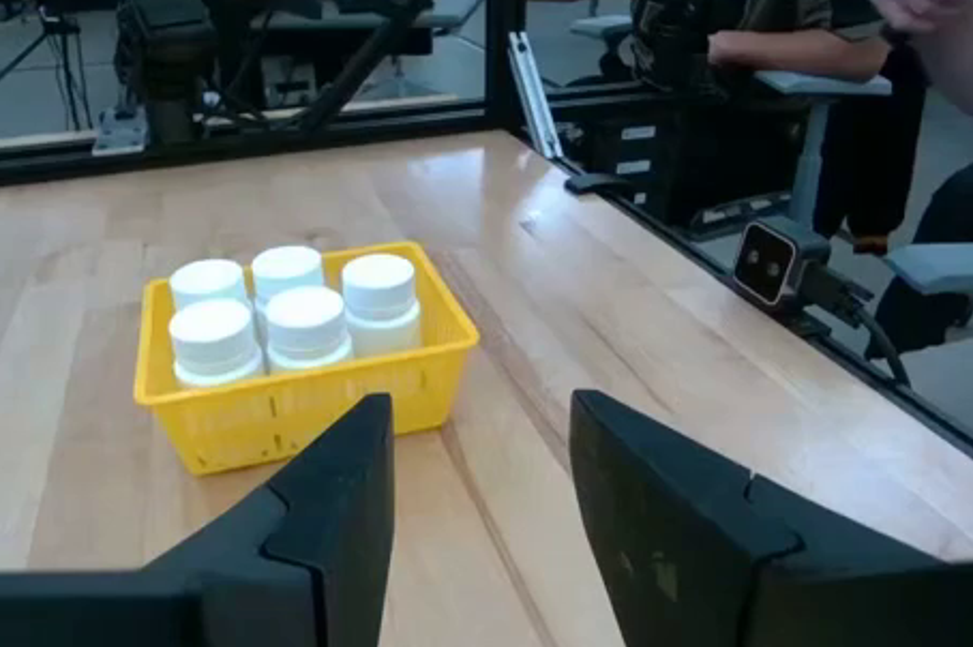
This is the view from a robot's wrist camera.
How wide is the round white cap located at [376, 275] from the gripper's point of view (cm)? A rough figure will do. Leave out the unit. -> 3
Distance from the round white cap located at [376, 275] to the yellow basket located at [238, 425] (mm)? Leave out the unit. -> 92
